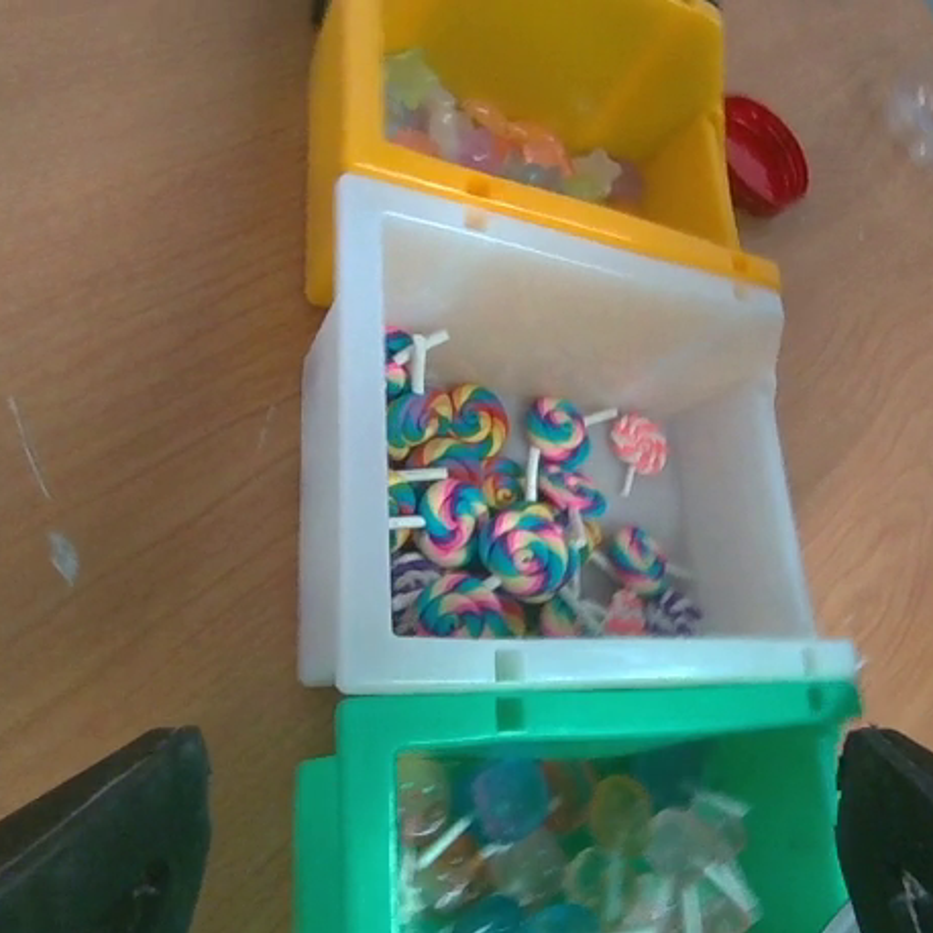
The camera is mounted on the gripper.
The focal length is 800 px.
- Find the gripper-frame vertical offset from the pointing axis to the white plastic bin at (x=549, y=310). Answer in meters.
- 0.021 m up.
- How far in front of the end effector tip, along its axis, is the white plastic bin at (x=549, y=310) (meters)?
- 0.165 m.
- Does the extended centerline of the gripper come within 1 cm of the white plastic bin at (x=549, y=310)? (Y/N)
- N.
